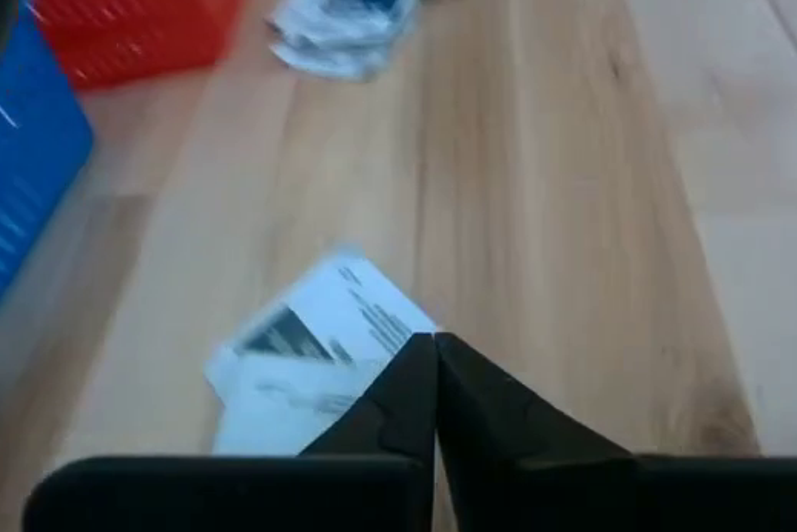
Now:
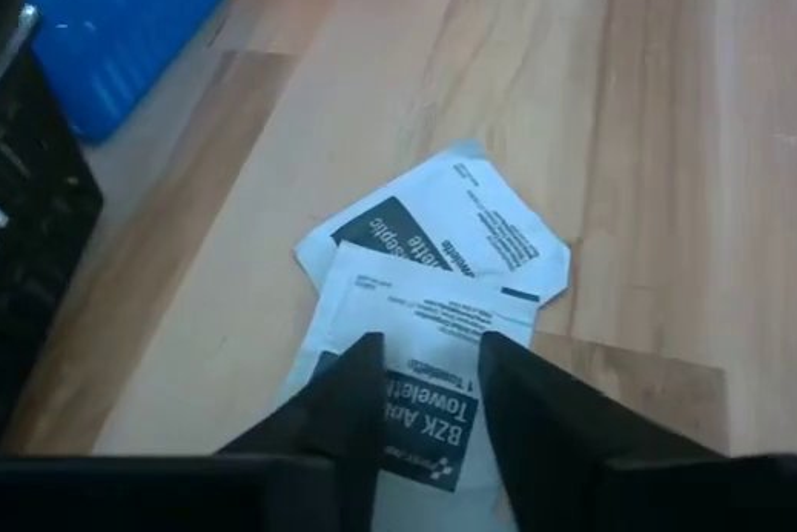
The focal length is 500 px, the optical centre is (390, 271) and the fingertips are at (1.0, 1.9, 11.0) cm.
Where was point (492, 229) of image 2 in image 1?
[373, 323]
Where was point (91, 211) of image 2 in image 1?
out of view
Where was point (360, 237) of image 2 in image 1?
[259, 346]
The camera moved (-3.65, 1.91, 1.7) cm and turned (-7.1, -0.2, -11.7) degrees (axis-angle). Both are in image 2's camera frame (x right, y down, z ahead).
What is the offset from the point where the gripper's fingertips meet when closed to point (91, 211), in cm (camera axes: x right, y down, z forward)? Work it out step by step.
In image 1: out of view, so can't triangulate
Depth by eye ≈ 14.0 cm
Right of the camera = (x − centre x) × depth / focal length = (91 − 390) × 14.0 / 500 = -8.4 cm
Down from the camera = (y − centre y) × depth / focal length = (211 − 271) × 14.0 / 500 = -1.7 cm
From the fingertips = (right, down, depth) − fingertips = (-8.4, -1.7, 14.0) − (1.0, 1.9, 11.0) = (-9.4, -3.6, 3.0) cm
Between the fingers? no
